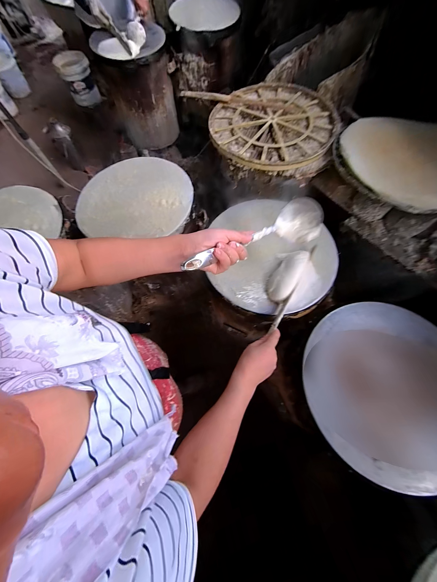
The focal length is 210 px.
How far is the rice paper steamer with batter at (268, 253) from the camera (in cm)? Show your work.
Endpoints: (206, 273), (337, 272)
Actual span ≈ 36.2 cm
Span in the image = √((337 − 206)² + (273 − 272)²) = 131 px
Distance = focal length × actual span / span in the image = 210 × 36.2 / 131 = 58.0 cm
